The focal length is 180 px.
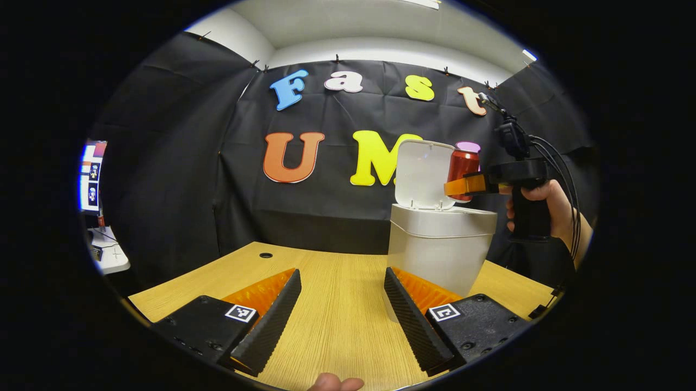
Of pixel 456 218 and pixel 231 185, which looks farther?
pixel 231 185

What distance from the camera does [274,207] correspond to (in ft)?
2.479

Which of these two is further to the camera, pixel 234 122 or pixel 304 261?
pixel 234 122

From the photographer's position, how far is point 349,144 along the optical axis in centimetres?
81.8

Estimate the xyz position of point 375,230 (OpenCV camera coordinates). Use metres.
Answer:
(0.124, 0.177, 0.754)

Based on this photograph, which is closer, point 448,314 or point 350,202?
point 448,314

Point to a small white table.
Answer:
(110, 255)

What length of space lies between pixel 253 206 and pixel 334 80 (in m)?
0.923

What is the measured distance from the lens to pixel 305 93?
2.680ft

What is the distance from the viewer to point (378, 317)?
0.286m

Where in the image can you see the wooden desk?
[326,282]

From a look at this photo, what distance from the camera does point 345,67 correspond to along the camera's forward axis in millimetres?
816

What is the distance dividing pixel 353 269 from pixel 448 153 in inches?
20.15

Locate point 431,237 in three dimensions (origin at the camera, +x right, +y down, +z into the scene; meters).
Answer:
(0.128, 0.072, 0.238)

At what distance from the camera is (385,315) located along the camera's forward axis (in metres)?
0.295

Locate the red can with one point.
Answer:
[462,165]

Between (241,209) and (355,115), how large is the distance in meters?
0.795

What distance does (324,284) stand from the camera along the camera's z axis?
42.6 cm

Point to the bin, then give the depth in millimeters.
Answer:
(440, 255), 236 millimeters

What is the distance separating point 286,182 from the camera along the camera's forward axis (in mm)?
780

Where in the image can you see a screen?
[89, 176]

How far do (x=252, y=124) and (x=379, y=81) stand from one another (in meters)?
0.784
